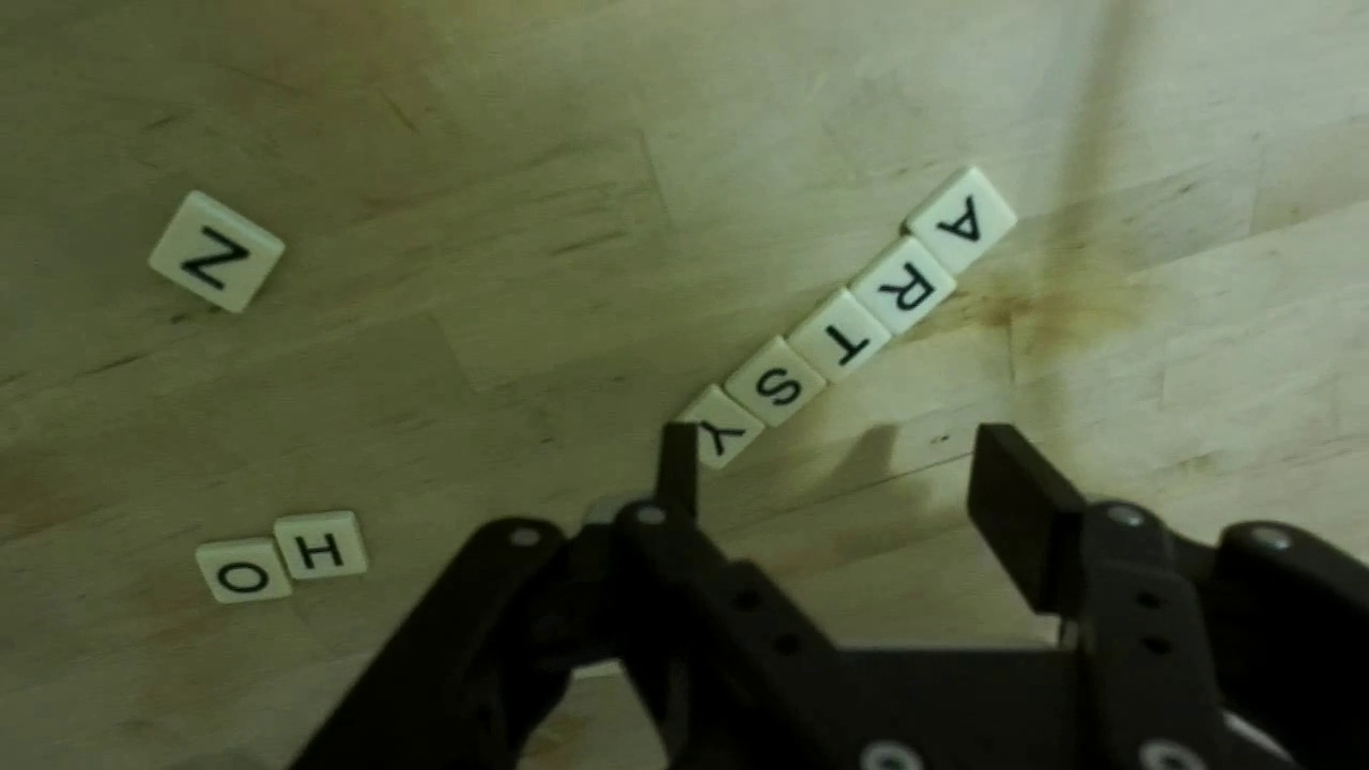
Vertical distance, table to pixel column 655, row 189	0.000m
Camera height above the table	0.159m
